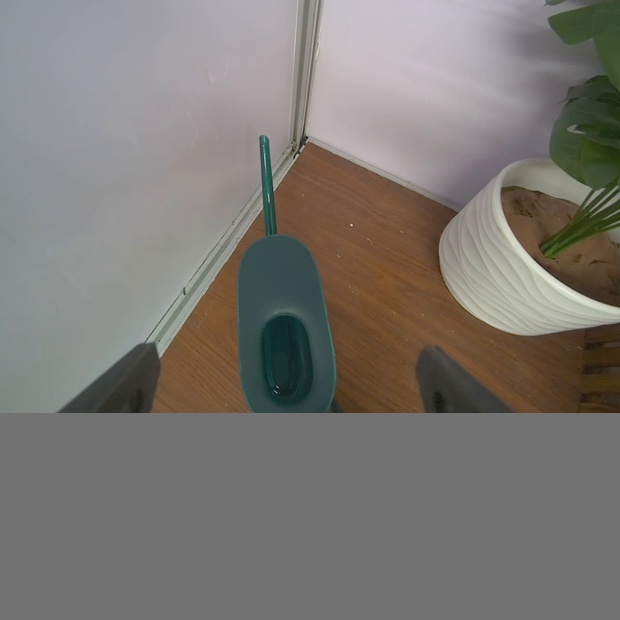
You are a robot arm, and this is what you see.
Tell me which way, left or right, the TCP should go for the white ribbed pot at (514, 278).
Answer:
right
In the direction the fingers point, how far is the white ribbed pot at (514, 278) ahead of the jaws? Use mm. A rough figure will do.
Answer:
179 mm
